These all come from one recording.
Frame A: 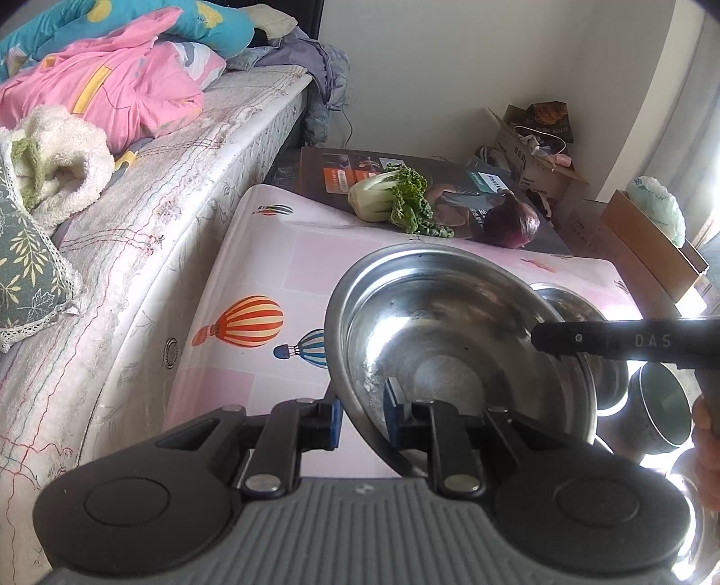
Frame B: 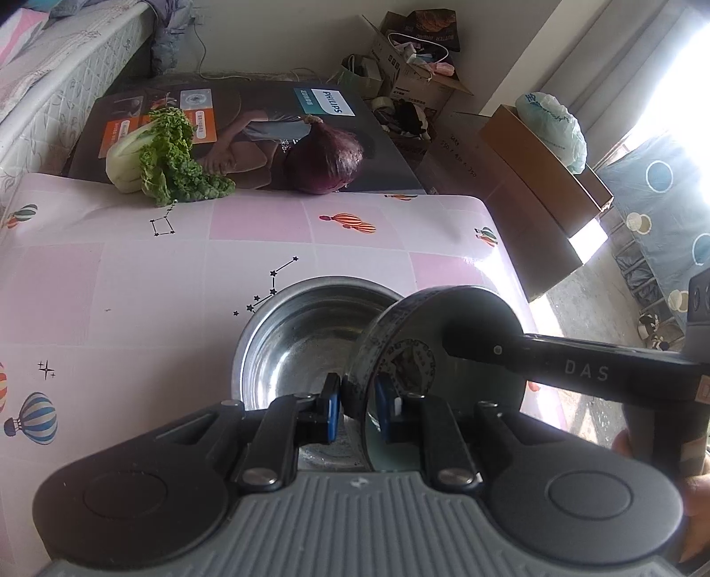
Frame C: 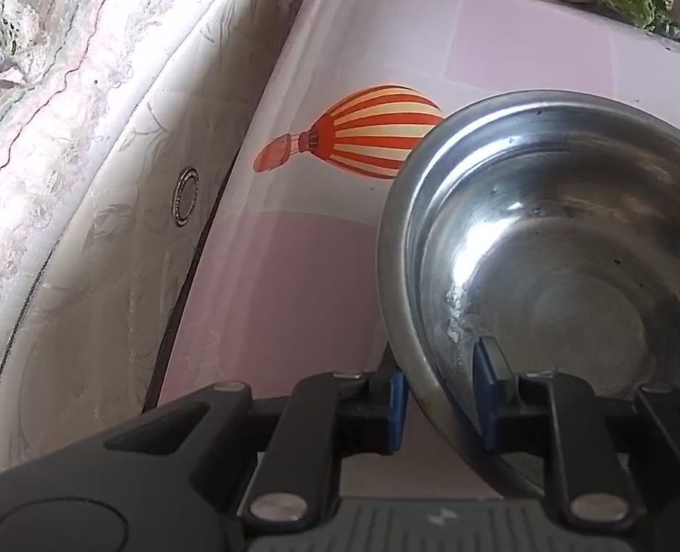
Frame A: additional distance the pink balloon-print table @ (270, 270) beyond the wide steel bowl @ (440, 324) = 15.9 centimetres
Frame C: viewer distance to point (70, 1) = 20.7 centimetres
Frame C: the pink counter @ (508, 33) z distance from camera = 29.7 centimetres
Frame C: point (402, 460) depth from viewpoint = 17.8 centimetres
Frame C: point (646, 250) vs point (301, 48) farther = point (301, 48)
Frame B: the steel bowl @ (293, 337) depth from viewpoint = 24.6 centimetres
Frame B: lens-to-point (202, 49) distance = 105.9 centimetres
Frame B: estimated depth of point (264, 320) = 22.0 centimetres
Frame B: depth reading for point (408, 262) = 34.8 centimetres
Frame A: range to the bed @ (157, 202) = 33.0 centimetres
